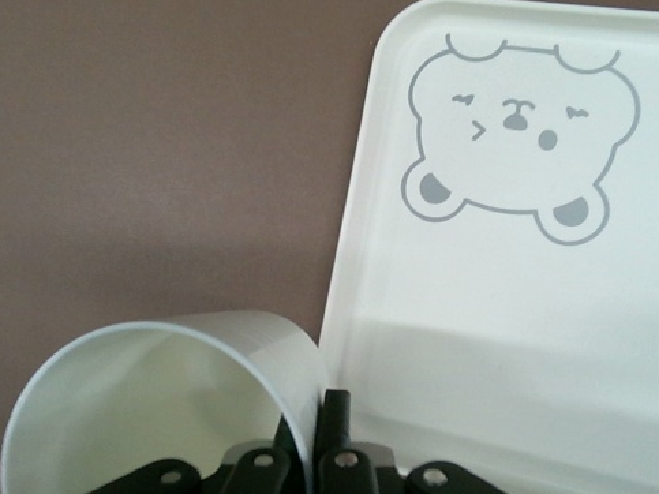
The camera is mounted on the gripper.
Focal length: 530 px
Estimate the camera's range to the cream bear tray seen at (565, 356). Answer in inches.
9.1 in.
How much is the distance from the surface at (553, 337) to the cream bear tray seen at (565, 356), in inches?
0.4 in.
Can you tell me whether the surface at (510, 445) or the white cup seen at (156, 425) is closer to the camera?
The white cup seen at (156, 425).
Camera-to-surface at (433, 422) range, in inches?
9.7 in.
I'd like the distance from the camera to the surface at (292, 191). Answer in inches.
10.7 in.
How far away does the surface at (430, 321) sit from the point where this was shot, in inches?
9.8 in.
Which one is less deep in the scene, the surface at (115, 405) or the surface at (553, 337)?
The surface at (115, 405).
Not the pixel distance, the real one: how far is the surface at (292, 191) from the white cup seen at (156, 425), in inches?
5.3 in.
